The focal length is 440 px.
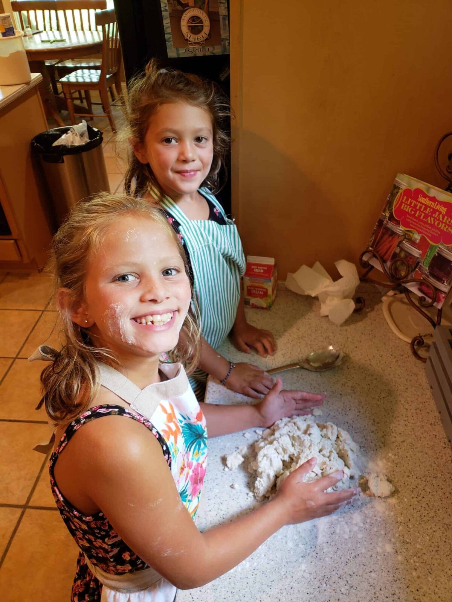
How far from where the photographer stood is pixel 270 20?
0.92m

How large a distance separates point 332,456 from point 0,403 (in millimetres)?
1308

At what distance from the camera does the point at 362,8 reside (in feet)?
2.89

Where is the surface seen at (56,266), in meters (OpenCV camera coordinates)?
(-0.25, -0.05, 0.67)

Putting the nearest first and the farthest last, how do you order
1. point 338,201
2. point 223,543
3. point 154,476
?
point 154,476, point 223,543, point 338,201

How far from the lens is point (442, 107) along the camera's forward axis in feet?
3.17

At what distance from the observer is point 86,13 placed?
4.11 metres

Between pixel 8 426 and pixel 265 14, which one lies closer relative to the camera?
pixel 265 14

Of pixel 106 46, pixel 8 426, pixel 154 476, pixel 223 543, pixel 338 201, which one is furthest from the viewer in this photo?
pixel 106 46

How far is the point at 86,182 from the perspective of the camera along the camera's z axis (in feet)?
7.50

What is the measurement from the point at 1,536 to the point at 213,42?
4.80ft

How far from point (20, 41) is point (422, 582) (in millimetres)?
2411

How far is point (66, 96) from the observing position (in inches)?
138

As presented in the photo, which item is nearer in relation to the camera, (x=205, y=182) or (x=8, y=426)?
(x=205, y=182)

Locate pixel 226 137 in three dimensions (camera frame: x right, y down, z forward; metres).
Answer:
(0.00, -0.39, 1.04)

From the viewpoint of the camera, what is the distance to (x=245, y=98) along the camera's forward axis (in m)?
1.02

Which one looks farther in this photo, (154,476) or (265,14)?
(265,14)

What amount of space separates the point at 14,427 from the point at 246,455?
1060 mm

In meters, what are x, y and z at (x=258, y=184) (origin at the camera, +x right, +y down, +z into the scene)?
(0.08, -0.30, 1.15)

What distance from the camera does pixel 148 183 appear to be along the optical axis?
0.95 metres

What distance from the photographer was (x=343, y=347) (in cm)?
106

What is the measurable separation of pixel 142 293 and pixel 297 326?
626 millimetres

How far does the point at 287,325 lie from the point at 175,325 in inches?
22.5
